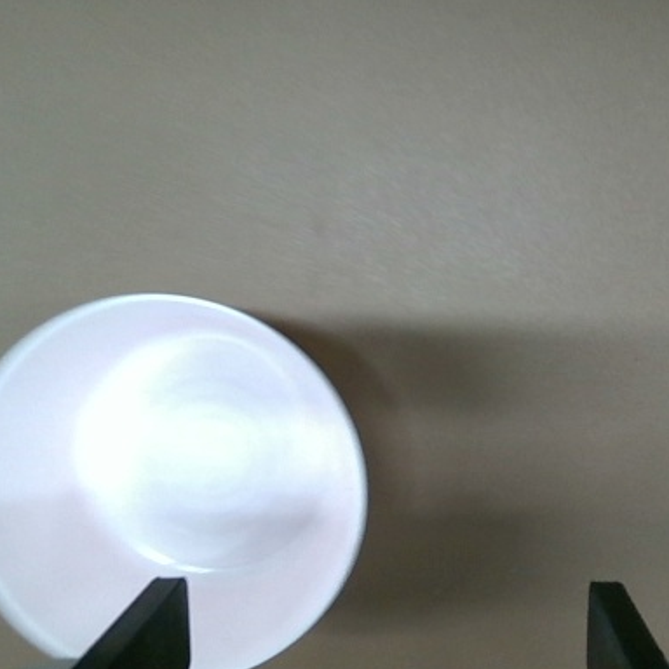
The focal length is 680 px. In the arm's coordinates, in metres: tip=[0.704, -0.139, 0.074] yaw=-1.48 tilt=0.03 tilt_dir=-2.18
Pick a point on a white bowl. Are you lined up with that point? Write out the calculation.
White bowl: at (155, 436)
Spot straight below the gripper: (401, 486)
Gap right in the picture ≈ -0.088 m
Gap up in the picture ≈ 0.020 m
Picture right, in the arm's axes = (cos(yaw), sin(yaw)) = (cos(-1.48), sin(-1.48)) = (0.091, -0.996)
Picture up, in the arm's axes = (-sin(yaw), cos(yaw)) = (0.996, 0.091)
Move = gap right * picture right + gap up * picture up = -0.088 * (0.091, -0.996) + 0.020 * (0.996, 0.091) = (0.012, 0.089) m
Target = tip + move = (0.704, -0.139) + (0.012, 0.089) = (0.716, -0.050) m
Length of the move = sqrt(0.012^2 + 0.089^2) = 0.090 m
Lined up (within 0.02 m)? 0.090 >= 0.02, so no
